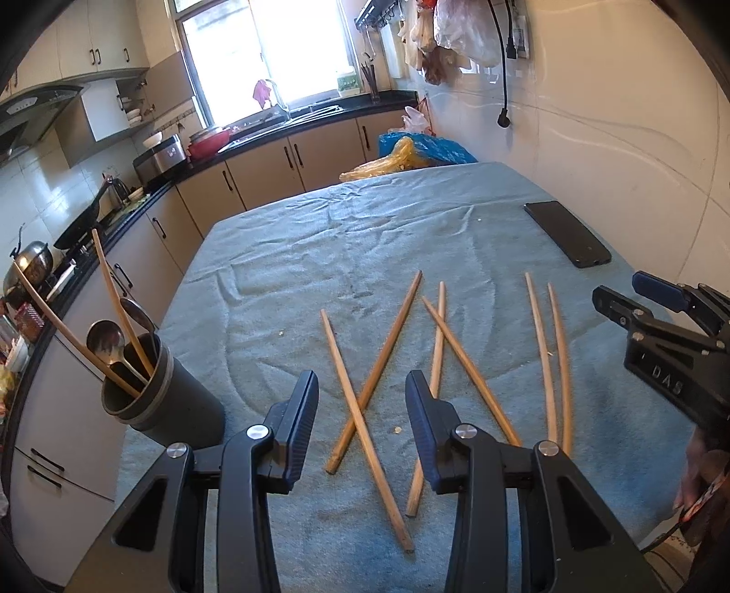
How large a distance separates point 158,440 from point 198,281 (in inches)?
12.14

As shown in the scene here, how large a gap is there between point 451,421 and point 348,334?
203 millimetres

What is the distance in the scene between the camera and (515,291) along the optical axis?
0.905ft

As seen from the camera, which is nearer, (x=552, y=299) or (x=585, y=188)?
(x=552, y=299)

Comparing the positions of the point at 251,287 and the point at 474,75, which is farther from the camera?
the point at 474,75

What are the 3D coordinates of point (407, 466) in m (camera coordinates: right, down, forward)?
(0.033, 0.118, 0.179)

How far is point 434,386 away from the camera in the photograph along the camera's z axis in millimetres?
216

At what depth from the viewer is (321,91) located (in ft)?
4.987

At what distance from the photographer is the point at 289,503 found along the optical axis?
16.9 centimetres

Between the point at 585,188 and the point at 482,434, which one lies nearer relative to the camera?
the point at 482,434

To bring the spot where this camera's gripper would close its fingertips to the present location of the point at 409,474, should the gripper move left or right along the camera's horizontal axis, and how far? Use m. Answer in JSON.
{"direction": "right", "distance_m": 0.034}

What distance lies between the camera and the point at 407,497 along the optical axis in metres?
0.161

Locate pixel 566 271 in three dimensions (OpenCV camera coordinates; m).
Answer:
(0.255, -0.043, 0.280)

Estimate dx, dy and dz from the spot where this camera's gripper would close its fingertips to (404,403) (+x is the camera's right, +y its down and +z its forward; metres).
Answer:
(0.034, 0.046, 0.087)

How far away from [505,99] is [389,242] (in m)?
0.572

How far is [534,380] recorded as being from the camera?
0.202 m

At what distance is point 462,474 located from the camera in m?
0.061

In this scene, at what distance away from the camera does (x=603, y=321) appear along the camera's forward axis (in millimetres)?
219

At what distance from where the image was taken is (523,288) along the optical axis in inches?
10.92

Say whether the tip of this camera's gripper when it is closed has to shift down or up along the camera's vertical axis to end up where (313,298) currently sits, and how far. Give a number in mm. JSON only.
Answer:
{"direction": "up", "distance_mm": 43}

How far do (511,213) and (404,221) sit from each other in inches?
6.89

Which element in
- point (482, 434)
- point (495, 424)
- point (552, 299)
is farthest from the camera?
point (552, 299)

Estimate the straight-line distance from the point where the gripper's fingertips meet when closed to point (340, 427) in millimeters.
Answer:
105

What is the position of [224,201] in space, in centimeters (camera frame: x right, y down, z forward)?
(-79.5, -59.9, 139.7)

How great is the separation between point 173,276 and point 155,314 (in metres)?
0.266

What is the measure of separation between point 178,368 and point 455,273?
299 millimetres

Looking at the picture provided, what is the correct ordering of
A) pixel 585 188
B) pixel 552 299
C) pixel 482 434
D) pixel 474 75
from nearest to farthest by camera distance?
pixel 482 434
pixel 552 299
pixel 585 188
pixel 474 75
